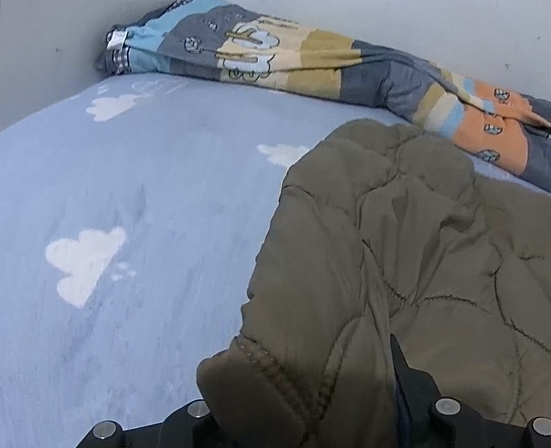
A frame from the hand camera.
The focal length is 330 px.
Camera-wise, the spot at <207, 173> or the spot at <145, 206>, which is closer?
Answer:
The nearer one is the spot at <145, 206>.
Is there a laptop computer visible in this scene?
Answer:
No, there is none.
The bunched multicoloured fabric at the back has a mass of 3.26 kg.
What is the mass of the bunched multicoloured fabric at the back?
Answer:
The mass of that fabric is 3.26 kg.
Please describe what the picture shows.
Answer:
A gripper at the bottom edge is at a padded olive-brown fabric item on a light blue sheet with white patches, with a bunched multicoloured patterned fabric lying behind it.
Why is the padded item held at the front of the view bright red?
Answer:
It is olive brown, not red.
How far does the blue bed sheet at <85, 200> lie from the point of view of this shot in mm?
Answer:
About 346 millimetres.
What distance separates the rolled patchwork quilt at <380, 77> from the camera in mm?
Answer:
617 millimetres from the camera.
